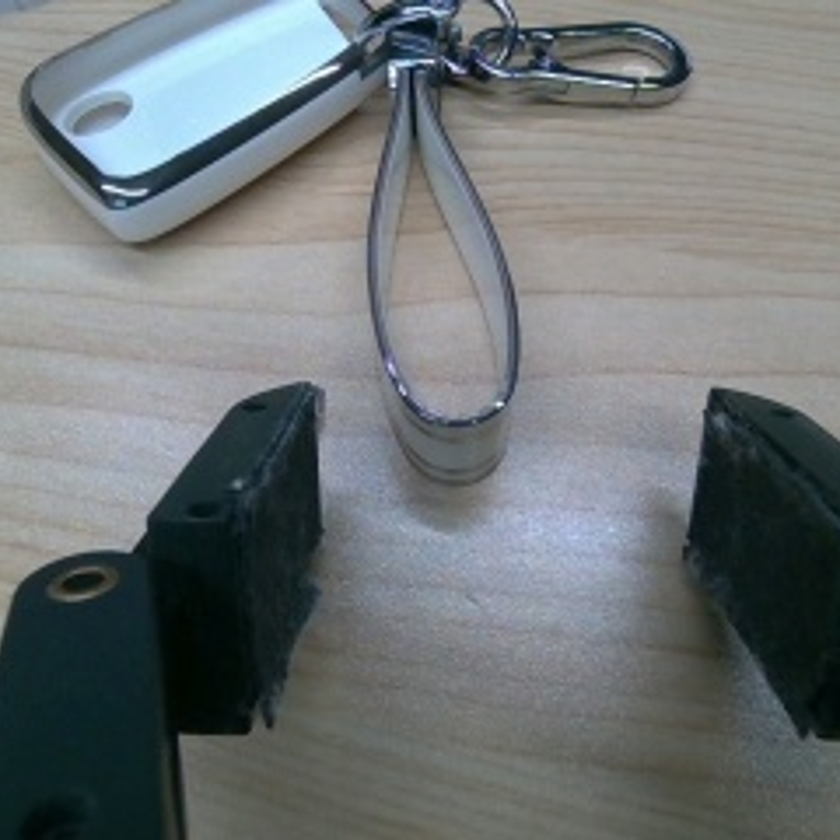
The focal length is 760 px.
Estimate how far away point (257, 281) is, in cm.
13.1
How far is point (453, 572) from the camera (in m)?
0.106
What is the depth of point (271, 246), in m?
0.134
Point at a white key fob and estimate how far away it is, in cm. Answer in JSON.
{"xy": [176, 103], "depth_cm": 13.4}
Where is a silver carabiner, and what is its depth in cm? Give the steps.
Position in the image: (547, 78)
Endpoints: (467, 63), (691, 63)
Size in pixels = 691 - 467 = 224 px
Actual size: about 4.7 cm
Distance from the camera = focal length * actual size / size in pixels = 760 * 4.7 / 224 = 15.9 cm
